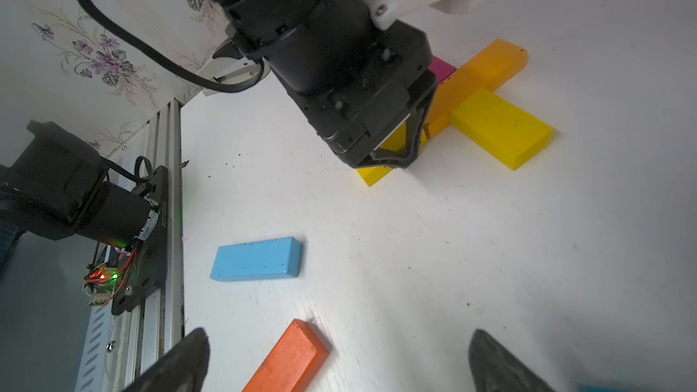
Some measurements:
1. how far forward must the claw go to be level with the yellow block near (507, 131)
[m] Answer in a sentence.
The gripper's remaining advance to be level with the yellow block near (507, 131) is 0.113 m.
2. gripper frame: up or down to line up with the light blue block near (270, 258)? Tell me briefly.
It's down in the gripper's frame.
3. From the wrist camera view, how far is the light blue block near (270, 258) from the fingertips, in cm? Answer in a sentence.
The straight-line distance between the gripper tips and the light blue block near (270, 258) is 13.0 cm.
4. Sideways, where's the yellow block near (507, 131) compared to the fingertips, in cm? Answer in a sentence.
The lateral move that lines the hand up with the yellow block near (507, 131) is 11.6 cm right.
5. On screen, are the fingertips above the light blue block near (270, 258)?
No.
